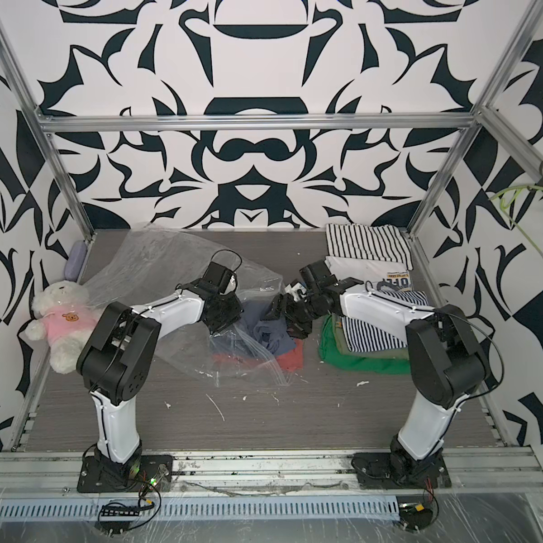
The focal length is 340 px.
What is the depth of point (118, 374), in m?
0.498
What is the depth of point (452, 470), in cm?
76.7
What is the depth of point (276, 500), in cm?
72.4
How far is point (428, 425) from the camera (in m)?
0.577
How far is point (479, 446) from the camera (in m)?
0.791
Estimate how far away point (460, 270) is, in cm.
102.2
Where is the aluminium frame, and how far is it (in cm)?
(409, 495), 73.5 cm
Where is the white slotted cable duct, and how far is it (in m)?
(164, 508), 0.714 m
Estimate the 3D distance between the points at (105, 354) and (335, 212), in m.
0.941
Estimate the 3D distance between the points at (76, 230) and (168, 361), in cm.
64.8
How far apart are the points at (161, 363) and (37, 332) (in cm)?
31.5
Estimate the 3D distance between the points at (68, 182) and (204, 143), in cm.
45.0
